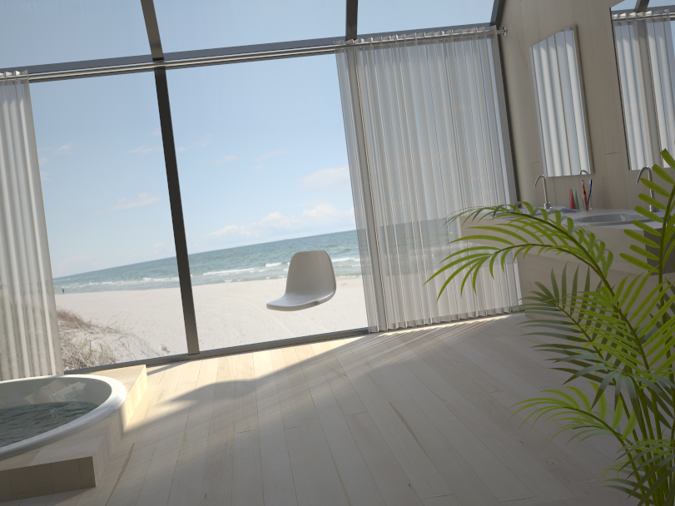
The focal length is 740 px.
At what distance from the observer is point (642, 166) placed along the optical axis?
147 inches

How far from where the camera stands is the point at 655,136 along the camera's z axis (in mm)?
3581

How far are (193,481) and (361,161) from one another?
111 inches

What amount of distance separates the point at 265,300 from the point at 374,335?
34.3 ft

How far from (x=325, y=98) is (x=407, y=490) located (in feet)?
43.6

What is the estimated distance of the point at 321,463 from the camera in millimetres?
3000

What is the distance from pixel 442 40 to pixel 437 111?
505mm

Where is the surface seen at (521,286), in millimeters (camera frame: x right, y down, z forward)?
(1334, 241, 5394)

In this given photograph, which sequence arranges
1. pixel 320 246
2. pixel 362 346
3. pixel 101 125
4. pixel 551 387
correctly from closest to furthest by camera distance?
pixel 551 387
pixel 362 346
pixel 101 125
pixel 320 246

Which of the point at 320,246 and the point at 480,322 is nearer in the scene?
the point at 480,322

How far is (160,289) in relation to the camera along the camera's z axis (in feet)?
49.7

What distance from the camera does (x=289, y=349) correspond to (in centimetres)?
517

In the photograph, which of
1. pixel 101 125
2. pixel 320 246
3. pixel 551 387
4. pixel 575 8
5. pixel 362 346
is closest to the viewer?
pixel 551 387

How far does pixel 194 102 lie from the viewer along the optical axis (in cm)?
1507

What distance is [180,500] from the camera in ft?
9.19

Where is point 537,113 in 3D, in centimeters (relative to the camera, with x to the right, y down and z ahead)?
(133, -93, 485)

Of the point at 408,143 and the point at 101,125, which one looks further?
the point at 101,125

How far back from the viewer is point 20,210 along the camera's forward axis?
4.93 meters

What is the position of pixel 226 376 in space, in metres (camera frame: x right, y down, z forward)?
(-0.68, 0.76, 4.62)

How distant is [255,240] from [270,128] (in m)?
2.36

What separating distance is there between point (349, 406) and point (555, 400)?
2.19m

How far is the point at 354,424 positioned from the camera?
342 cm

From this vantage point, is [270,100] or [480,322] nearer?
[480,322]
